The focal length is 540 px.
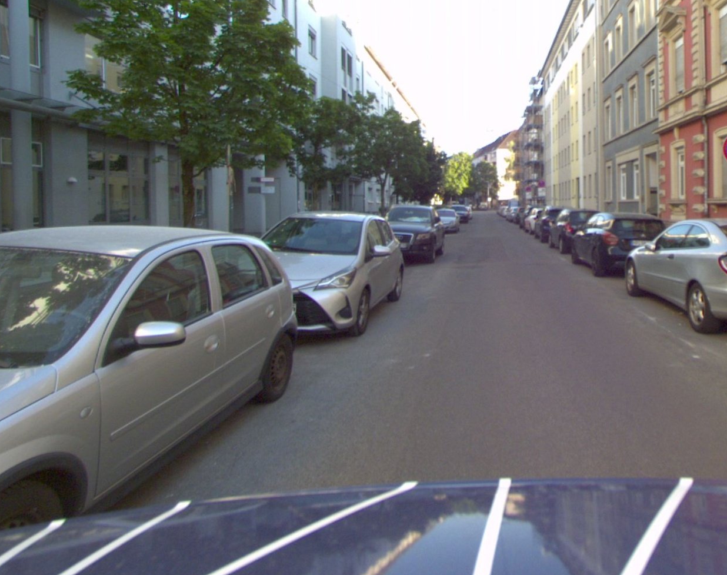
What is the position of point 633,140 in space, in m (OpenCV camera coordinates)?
(12.15, -6.50, 21.40)

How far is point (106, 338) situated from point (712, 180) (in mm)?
15925

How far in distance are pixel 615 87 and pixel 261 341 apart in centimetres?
2612

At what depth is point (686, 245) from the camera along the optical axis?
642 centimetres

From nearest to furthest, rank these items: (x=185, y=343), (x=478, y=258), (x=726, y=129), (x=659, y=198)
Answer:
1. (x=185, y=343)
2. (x=726, y=129)
3. (x=478, y=258)
4. (x=659, y=198)

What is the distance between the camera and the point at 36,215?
14416 millimetres

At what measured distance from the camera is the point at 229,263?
436 cm

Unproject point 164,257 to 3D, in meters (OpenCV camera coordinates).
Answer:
(-1.25, -0.23, 4.15)

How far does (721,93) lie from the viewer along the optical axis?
12.5 m

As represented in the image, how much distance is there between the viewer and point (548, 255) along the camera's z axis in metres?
17.1

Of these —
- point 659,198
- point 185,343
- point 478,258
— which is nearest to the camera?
point 185,343

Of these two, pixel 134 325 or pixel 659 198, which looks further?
pixel 659 198

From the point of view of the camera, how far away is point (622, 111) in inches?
933

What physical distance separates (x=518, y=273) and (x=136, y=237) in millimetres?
11150

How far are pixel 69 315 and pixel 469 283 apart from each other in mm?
9144

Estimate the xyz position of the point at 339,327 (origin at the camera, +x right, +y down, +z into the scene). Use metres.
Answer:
(-0.16, 0.44, 6.60)

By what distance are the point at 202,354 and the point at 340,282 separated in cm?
307

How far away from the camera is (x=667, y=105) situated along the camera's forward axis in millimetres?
15979

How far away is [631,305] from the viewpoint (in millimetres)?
8287

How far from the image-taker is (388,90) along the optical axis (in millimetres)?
54632

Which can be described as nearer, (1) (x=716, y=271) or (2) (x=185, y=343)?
(2) (x=185, y=343)

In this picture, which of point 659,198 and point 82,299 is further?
point 659,198

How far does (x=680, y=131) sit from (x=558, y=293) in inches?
413
